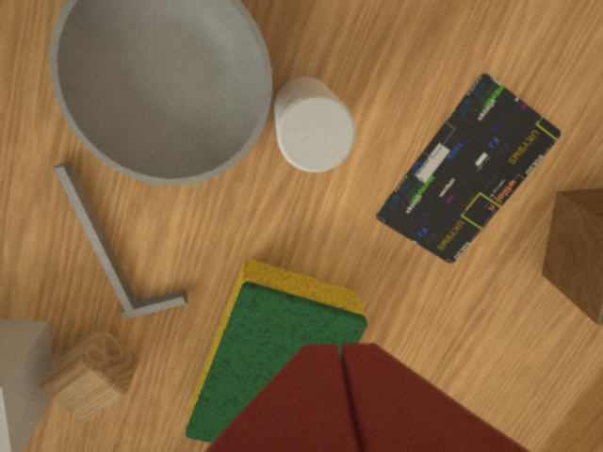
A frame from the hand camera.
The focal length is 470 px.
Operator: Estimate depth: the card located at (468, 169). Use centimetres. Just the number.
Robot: 23.4
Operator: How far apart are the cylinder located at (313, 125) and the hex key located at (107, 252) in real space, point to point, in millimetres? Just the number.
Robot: 131
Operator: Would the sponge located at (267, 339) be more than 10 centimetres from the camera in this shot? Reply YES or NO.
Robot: YES.
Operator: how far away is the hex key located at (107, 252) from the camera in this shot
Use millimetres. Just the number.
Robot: 232
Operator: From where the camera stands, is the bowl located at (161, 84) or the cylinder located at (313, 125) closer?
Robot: cylinder
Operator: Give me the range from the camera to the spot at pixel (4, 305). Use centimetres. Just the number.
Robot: 24.7
